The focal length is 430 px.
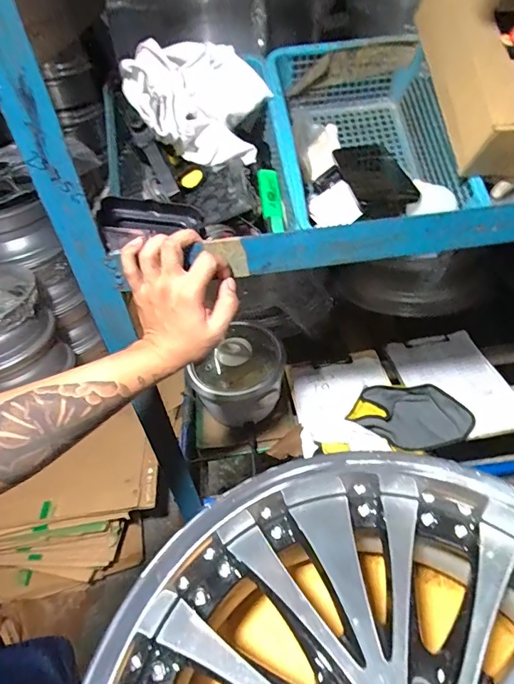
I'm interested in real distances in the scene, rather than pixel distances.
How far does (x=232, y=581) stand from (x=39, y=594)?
1.28m

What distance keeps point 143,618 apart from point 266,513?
6.39 inches

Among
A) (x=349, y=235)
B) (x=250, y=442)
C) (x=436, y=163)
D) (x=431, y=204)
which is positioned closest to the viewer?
(x=349, y=235)

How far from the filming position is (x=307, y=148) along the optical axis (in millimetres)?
633

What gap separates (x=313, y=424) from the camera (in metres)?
0.94

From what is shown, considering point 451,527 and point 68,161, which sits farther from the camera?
point 451,527

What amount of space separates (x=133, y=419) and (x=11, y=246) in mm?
953

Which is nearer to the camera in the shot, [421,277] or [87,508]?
[421,277]

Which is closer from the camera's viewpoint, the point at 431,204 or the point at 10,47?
the point at 10,47

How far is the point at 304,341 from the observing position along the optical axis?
47.96 inches

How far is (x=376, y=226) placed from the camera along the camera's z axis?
46.4cm

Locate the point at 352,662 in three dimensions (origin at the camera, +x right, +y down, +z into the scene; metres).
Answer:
(0.079, 0.266, 0.355)

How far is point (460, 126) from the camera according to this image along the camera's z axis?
0.51 metres

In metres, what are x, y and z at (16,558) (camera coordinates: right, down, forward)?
(-0.785, 0.708, 1.400)

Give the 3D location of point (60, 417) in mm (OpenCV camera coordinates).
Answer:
(-184, 70, 402)

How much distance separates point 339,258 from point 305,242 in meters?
0.05

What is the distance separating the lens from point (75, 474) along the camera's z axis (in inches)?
54.23

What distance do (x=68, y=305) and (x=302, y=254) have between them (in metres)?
1.71

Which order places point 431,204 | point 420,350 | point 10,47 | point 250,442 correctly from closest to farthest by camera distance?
point 10,47
point 431,204
point 250,442
point 420,350

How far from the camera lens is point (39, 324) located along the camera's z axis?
150.0 cm

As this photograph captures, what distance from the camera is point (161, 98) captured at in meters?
0.54

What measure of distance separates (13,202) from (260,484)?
1588mm

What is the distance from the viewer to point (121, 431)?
139.7 centimetres
